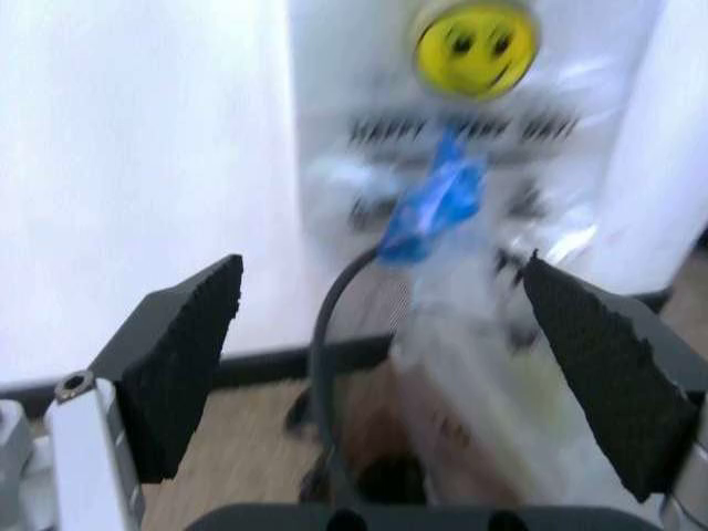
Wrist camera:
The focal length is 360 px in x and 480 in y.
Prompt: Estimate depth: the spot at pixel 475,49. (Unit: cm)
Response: Roughly 30.9 cm.

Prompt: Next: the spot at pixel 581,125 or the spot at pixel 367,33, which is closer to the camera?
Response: The spot at pixel 367,33.

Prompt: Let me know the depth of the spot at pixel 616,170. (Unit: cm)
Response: Roughly 46.7 cm.

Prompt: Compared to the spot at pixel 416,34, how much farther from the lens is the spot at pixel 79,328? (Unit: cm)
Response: Roughly 10.3 cm.

